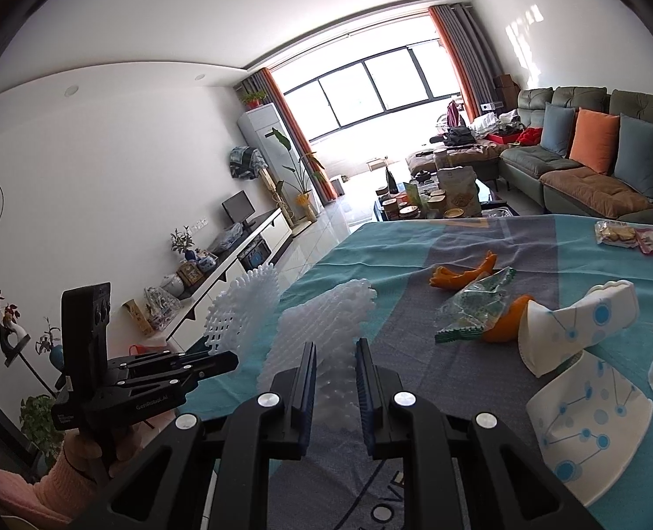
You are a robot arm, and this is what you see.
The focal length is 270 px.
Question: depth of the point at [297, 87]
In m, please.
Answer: 4.20 m.

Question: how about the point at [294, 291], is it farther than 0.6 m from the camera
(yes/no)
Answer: No.

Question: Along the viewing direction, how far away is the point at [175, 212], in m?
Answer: 2.10 m.

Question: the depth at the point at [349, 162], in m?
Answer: 4.80 m.

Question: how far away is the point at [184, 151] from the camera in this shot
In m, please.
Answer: 2.31 m.

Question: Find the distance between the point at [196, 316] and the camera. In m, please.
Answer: 1.70 m.

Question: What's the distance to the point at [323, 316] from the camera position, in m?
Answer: 0.14 m.

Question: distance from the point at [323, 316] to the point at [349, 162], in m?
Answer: 5.07 m.

